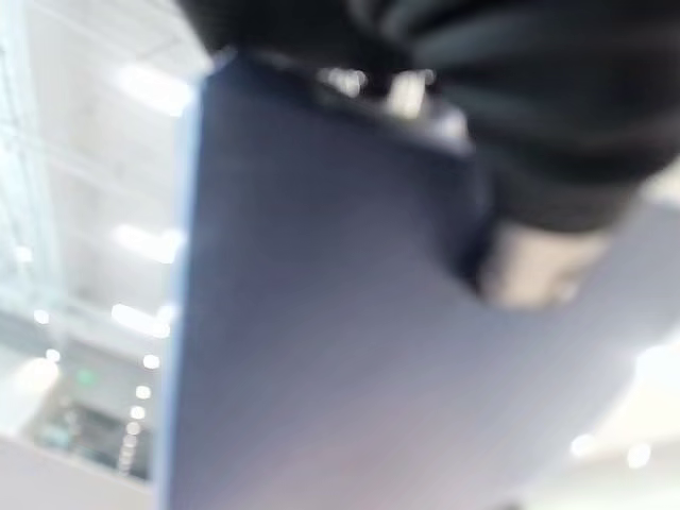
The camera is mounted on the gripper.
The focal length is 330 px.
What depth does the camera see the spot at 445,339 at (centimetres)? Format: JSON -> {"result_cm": 11.5}
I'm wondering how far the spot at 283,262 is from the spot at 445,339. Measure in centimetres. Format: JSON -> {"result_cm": 6.2}
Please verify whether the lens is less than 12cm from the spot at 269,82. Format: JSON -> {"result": true}
